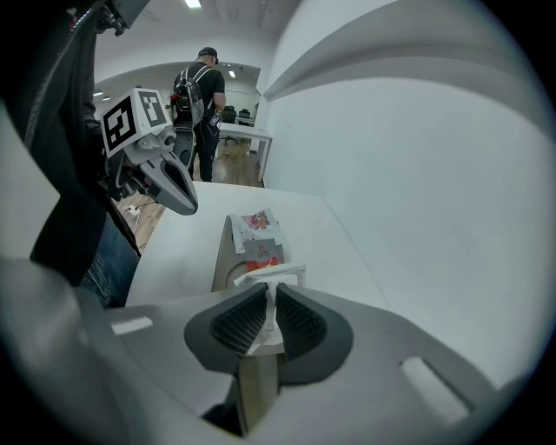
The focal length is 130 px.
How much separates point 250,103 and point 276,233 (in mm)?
5579

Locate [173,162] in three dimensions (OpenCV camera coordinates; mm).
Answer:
(-168, -93, 173)

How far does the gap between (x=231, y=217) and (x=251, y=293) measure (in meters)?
0.183

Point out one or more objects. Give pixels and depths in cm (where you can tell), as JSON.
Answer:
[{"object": "standing person", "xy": [206, 96]}, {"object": "small white packet", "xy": [272, 280], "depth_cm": 12.0}]

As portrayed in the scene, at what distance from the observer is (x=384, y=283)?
0.289m

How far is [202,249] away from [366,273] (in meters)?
0.451

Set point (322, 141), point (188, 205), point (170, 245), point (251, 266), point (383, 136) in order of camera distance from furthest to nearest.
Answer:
point (322, 141) > point (383, 136) > point (170, 245) > point (251, 266) > point (188, 205)

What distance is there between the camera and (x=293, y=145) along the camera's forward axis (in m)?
1.008

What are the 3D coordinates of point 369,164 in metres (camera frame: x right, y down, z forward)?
(0.318, -0.185, 0.367)

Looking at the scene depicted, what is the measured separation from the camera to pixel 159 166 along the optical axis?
0.144 m

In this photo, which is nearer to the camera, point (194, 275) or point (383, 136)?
point (194, 275)

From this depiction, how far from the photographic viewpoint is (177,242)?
0.854 ft

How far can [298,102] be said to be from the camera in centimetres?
93.5

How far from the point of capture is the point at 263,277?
4.83 inches

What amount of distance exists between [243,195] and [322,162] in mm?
446

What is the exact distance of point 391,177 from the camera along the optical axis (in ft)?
0.975

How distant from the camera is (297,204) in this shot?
506mm

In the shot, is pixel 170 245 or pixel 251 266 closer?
pixel 251 266
